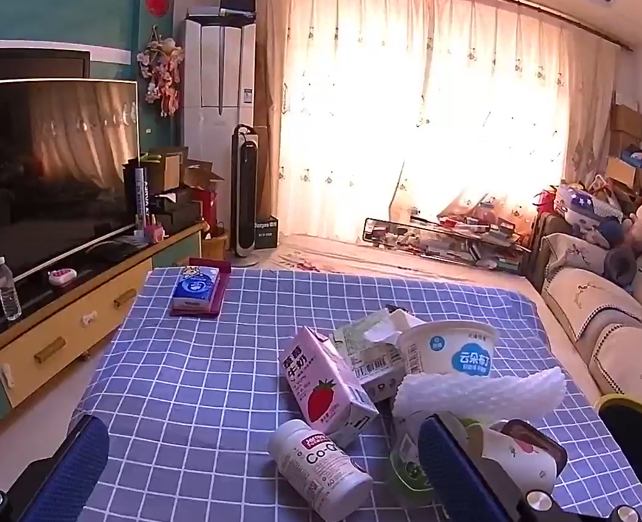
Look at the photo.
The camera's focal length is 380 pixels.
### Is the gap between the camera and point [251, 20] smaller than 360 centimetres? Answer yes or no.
yes

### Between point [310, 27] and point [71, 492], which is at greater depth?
point [310, 27]

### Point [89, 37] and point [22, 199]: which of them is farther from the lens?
point [89, 37]

